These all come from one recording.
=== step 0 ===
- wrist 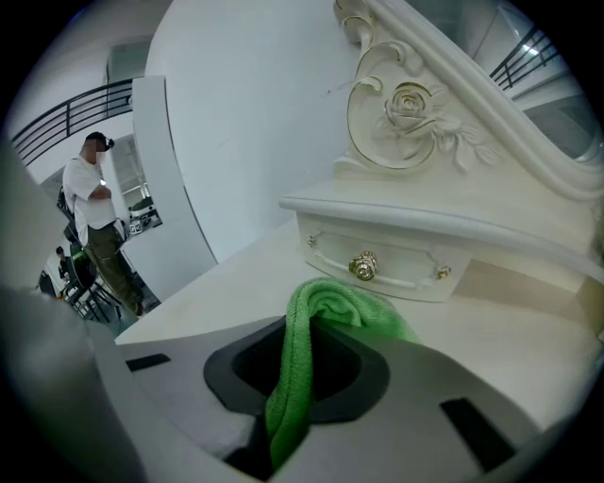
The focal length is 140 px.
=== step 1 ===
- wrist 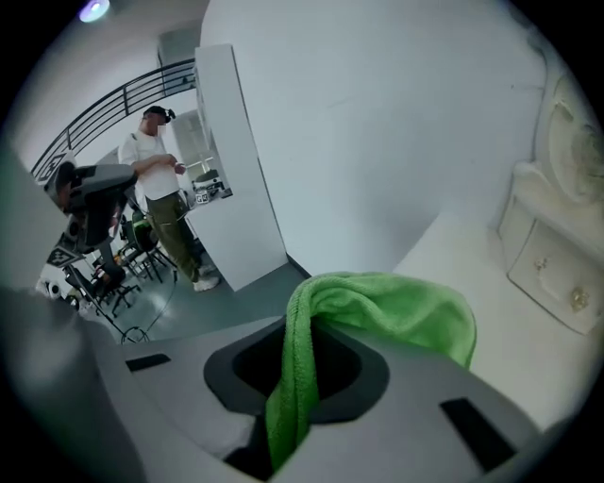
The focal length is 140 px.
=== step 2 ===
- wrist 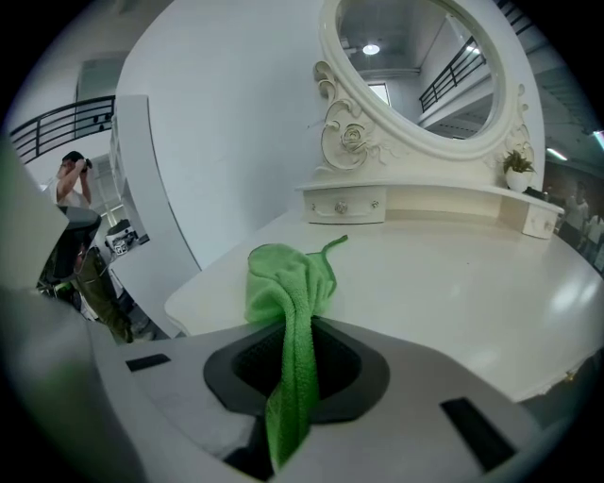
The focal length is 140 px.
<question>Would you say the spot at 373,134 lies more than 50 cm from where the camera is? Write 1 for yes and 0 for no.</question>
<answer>0</answer>
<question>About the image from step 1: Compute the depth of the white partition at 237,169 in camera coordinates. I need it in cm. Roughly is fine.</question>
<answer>84 cm from the camera.</answer>
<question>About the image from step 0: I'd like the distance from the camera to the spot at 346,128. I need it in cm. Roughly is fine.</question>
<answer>That's 19 cm.</answer>
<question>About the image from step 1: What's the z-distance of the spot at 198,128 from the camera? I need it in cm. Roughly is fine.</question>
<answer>211 cm, roughly.</answer>
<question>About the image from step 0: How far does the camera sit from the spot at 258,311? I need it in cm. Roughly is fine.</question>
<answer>14 cm or so.</answer>
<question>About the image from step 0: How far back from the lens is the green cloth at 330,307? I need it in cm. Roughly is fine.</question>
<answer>About 11 cm.</answer>
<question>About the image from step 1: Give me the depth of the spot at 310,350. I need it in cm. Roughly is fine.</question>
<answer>Somewhere near 9 cm.</answer>
